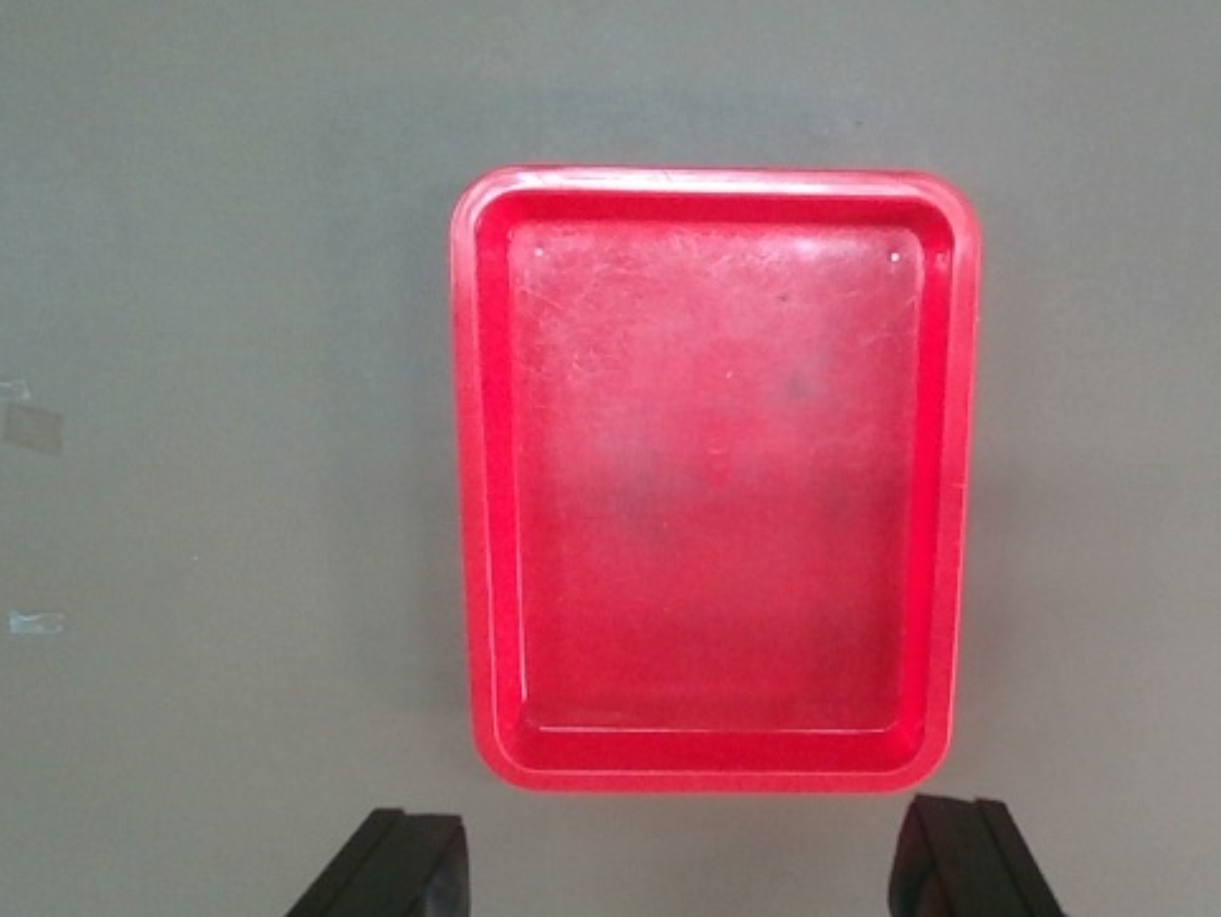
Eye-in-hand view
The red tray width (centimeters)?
26.0
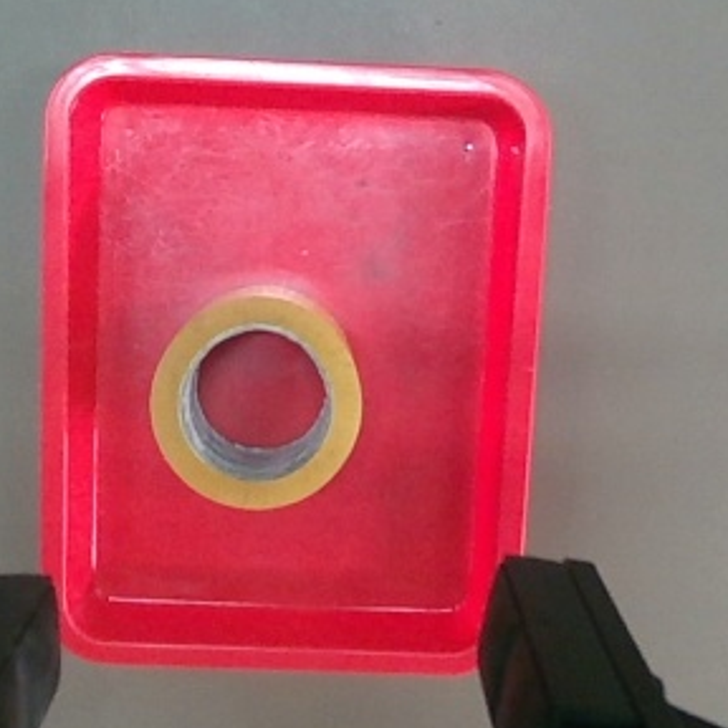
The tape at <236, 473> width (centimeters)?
10.7
